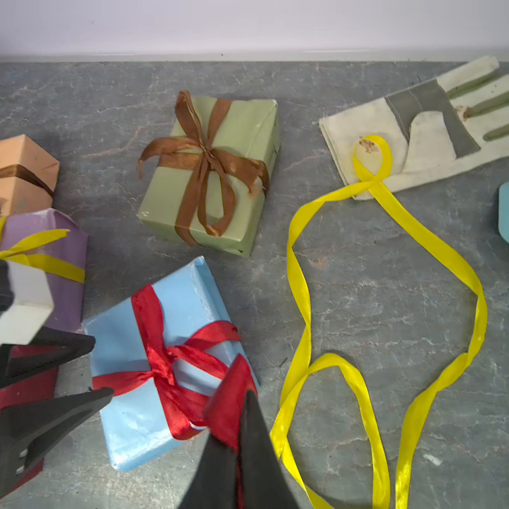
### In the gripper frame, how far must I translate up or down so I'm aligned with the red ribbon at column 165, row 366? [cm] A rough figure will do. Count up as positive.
-11

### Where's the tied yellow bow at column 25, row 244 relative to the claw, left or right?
left

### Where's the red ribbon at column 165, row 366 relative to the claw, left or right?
left

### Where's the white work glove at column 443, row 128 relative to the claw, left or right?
right

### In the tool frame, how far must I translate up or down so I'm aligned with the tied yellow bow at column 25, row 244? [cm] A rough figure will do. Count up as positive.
-6

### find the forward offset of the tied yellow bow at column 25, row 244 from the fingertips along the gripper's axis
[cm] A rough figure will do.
23

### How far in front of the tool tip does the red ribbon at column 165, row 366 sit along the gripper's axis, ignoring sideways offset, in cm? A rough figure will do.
12

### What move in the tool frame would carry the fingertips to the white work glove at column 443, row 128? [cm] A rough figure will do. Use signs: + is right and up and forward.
26, 5, 33

